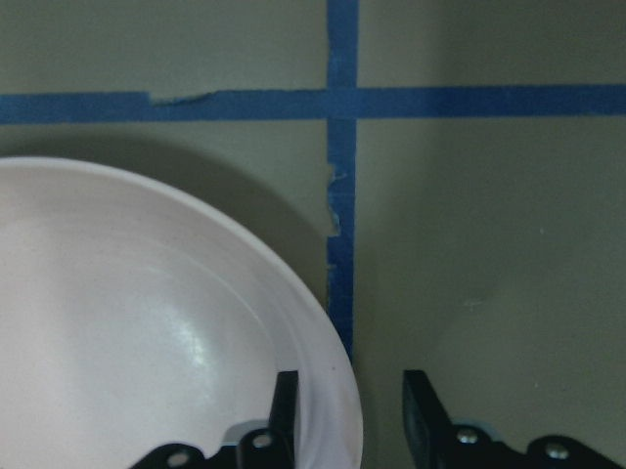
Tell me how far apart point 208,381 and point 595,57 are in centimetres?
17.8

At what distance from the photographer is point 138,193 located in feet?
0.485

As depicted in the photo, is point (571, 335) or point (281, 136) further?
point (571, 335)

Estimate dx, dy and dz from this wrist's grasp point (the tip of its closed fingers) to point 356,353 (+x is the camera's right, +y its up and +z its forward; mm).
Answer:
(4, 11, 21)

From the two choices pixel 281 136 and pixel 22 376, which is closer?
pixel 281 136

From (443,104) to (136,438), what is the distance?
0.178 metres

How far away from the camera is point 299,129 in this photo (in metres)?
0.154

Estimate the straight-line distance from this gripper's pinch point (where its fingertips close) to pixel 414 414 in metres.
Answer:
0.027

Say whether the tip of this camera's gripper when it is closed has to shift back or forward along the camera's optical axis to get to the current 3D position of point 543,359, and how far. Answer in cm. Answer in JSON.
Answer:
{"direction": "forward", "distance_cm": 2.0}

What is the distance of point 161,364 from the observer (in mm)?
178

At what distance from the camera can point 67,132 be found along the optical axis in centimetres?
15.6

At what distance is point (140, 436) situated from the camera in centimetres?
18.8

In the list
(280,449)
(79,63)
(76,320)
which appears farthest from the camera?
(76,320)

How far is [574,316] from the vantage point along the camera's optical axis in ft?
0.569

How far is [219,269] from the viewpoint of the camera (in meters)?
0.163

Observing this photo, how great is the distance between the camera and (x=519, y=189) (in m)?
0.159

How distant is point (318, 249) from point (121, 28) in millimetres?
98

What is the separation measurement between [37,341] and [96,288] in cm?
3.5

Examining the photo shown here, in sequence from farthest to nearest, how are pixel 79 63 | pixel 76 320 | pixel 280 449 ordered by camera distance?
pixel 76 320 > pixel 79 63 > pixel 280 449

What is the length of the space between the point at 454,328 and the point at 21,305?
6.50 inches

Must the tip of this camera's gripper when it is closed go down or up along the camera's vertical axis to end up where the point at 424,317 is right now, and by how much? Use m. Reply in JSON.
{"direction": "up", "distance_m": 0.026}

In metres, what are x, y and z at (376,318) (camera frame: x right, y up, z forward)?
(0.023, -0.032, 0.176)

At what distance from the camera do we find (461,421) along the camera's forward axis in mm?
190

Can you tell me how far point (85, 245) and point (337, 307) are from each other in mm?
94

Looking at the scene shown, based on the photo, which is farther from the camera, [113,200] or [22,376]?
[22,376]

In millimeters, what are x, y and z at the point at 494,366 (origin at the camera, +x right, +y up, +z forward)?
(72, -52, 181)

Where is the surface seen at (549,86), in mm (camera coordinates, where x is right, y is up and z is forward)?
(76, 49, 147)
